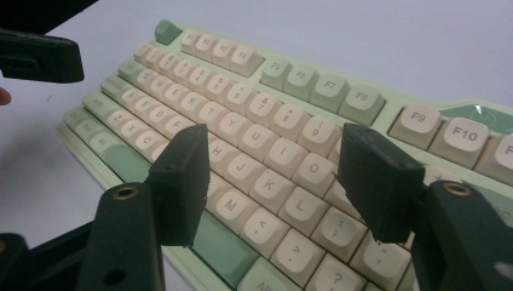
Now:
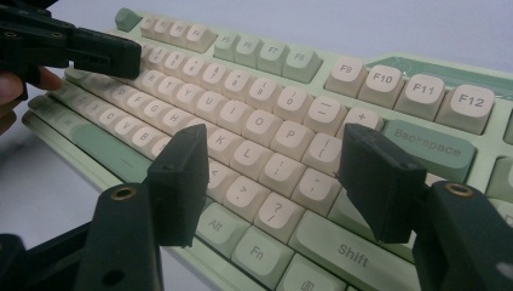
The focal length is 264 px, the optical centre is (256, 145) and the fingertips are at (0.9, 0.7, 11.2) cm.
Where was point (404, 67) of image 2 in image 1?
[489, 120]
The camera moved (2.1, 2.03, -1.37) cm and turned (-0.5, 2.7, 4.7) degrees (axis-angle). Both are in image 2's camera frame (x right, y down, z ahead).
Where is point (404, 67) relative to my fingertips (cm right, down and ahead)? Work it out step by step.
Same point in image 1: (489, 120)
Lens distortion: small
Corrected for the turn = (489, 120) rotated by (0.5, -2.7, -4.7) degrees = (465, 101)
Parallax in x = 465 - 404 = 61 px
Pixels from centre = 465 - 256 = 209 px
Depth = (focal length * move right - pixels from centre * move ahead) / parallax = (264 * 2.1 - 209 * (-1.37)) / 61 = (554.4 - (-286.33)) / 61 = 840.73 / 61 = 13.8 cm
Right of the camera = (x - centre x) * depth / focal length = (404 - 256) * 13.8 / 264 = 7.7 cm
Down from the camera = (y - centre y) * depth / focal length = (67 - 145) * 13.8 / 264 = -4.1 cm
Offset = (right, down, depth) - fingertips = (7.7, -4.1, 13.8) - (0.9, 0.7, 11.2) = (6.8, -4.8, 2.6) cm
Between the fingers? no
